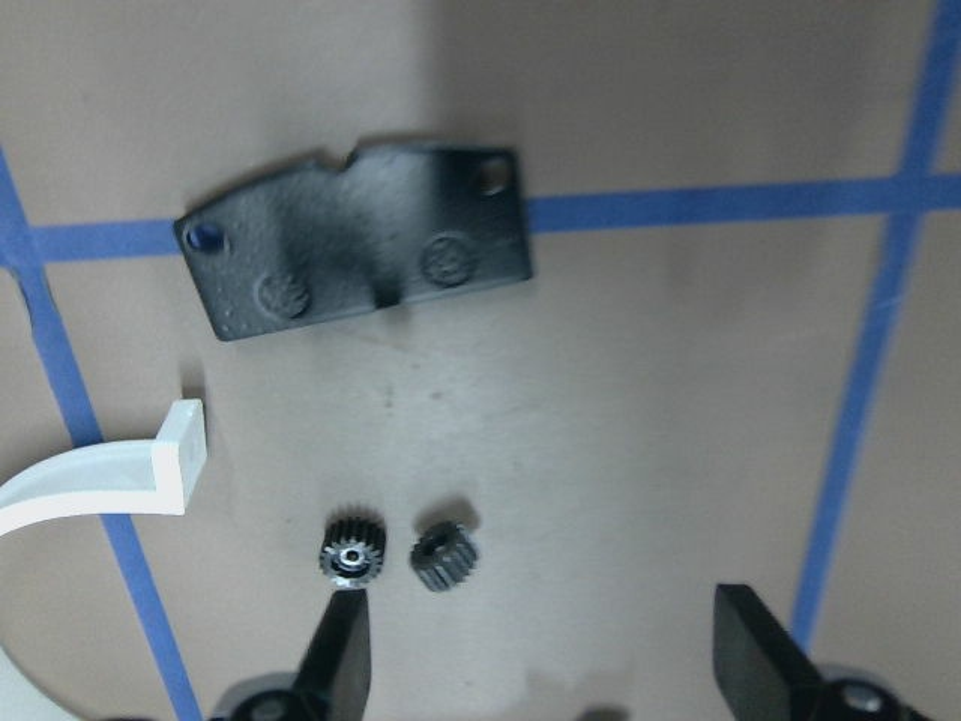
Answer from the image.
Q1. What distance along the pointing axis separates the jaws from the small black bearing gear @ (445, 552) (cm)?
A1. Still 6.7 centimetres.

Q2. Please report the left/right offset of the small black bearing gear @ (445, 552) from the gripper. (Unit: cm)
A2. About 2.6 centimetres left, I think.

